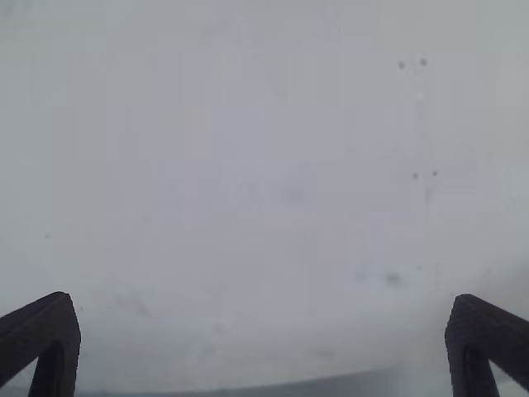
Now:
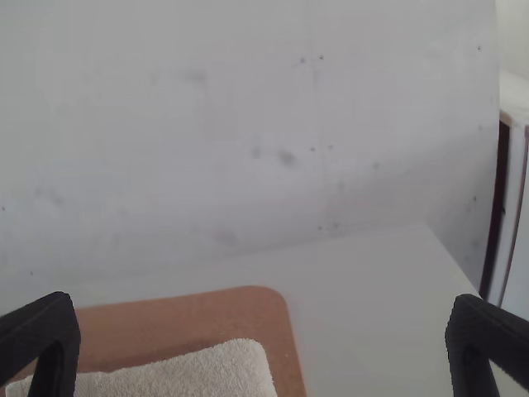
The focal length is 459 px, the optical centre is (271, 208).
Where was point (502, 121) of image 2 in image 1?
out of view
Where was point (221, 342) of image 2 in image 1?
out of view
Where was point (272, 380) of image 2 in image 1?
out of view
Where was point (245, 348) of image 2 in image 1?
out of view
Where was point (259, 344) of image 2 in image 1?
out of view
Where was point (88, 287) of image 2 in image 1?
out of view
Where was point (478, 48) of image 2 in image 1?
out of view
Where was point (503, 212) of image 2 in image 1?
out of view
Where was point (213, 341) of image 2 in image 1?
out of view
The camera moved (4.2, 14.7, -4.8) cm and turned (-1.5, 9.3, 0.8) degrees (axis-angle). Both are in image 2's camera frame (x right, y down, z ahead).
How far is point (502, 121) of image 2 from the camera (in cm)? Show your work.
Same point in image 1: out of view, so can't triangulate
Estimated depth ≈ 71.6 cm
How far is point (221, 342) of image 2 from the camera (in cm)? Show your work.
Same point in image 1: out of view, so can't triangulate
Estimated depth ≈ 38.5 cm
